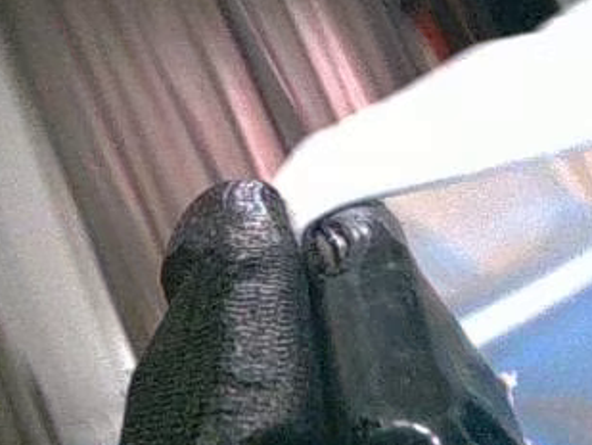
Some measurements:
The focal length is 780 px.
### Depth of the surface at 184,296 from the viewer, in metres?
0.073

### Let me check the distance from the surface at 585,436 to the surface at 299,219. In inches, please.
2.1

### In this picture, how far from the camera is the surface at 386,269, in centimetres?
7.4

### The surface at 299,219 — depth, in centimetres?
8.4

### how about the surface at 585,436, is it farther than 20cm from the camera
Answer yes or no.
no

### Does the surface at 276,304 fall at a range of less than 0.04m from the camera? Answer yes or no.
no

